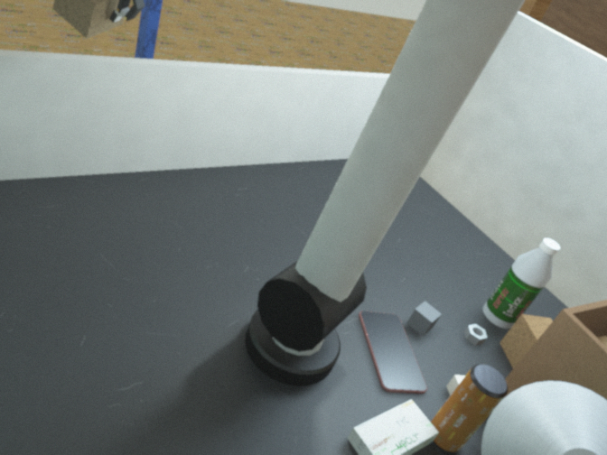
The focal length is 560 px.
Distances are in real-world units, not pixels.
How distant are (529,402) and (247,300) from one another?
0.47 metres

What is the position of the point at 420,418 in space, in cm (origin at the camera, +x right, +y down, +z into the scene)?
(16.3, 26.7, 77.5)

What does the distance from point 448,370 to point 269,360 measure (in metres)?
0.32

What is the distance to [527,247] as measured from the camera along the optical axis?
1.39 metres

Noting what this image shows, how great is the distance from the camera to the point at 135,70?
3.070 ft

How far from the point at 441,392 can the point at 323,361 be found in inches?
8.24

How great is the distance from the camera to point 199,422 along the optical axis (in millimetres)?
692

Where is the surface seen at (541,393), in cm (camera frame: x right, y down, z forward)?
(23.0, 16.0, 53.7)

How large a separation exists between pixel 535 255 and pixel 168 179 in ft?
2.28

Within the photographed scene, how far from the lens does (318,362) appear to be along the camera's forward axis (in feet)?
2.57

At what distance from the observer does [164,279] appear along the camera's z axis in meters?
0.87

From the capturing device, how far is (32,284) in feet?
2.56

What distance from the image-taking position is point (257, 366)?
2.566 ft

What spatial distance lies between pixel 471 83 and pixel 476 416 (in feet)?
1.42

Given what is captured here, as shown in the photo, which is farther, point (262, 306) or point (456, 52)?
point (262, 306)

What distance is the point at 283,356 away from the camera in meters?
0.77

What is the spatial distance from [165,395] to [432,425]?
0.36 m

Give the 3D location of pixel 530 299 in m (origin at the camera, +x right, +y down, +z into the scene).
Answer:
(0.409, 0.129, 1.000)

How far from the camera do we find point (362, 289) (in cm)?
77.9
